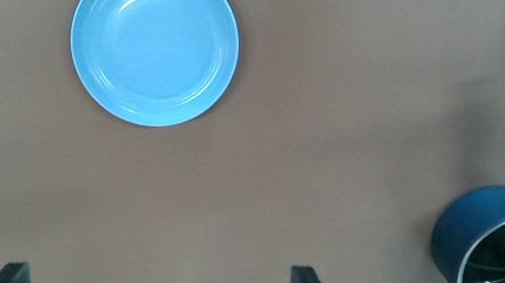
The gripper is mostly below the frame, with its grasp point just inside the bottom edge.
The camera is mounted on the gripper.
Where is the blue plate @ (154, 42) left-right relative to the gripper fingers, and how far? Use a full sentence.
The left-right offset of the blue plate @ (154, 42) with respect to the end effector is 33 mm left.

